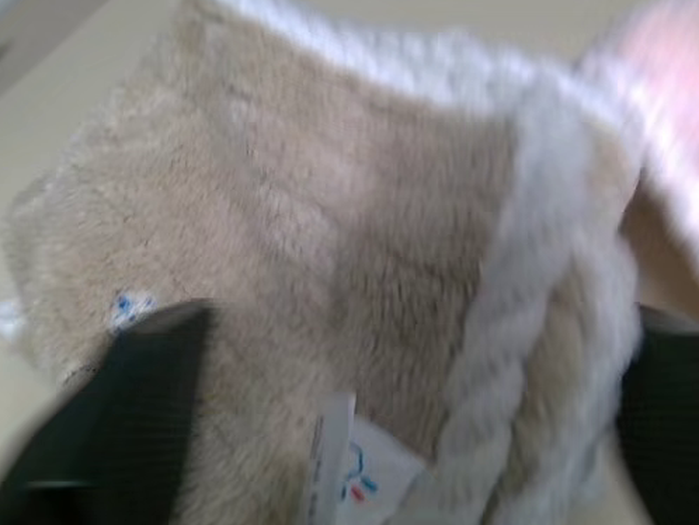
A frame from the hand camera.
Input: Does the camera see the point at (x=548, y=482) from a shorter distance than the point at (x=376, y=271)?
a: No
b: Yes
Output: b
Input: Report the depth value at the point at (x=656, y=187).
a: 20.1 centimeters
b: 37.7 centimeters
c: 10.7 centimeters
Output: c
Input: The point at (x=264, y=149): less than 5 centimeters from camera?
a: No
b: Yes
Output: a
Input: How far off is the point at (x=442, y=315) from whoever took this picture?
a: 9.0 centimeters
b: 4.3 centimeters
Output: a
